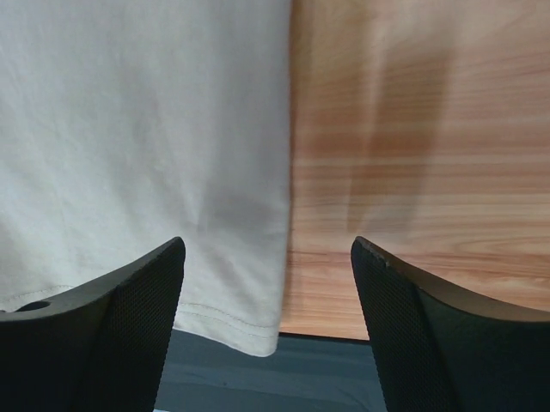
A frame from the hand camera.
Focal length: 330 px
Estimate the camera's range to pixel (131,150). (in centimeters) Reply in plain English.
Along the camera's viewing axis, pixel (131,150) is 15.1 cm out.
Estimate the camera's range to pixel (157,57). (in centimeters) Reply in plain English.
Along the camera's viewing axis, pixel (157,57) is 12.6 cm out.
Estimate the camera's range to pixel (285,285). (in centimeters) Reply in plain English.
Along the camera's viewing axis, pixel (285,285) is 18.3 cm out.
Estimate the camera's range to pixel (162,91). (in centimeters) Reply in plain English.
Along the camera's viewing axis, pixel (162,91) is 13.3 cm out.
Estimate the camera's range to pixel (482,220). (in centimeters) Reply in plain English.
Along the camera's viewing axis, pixel (482,220) is 14.0 cm out.
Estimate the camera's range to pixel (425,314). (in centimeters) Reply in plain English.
Along the camera's viewing axis, pixel (425,314) is 8.3 cm out.
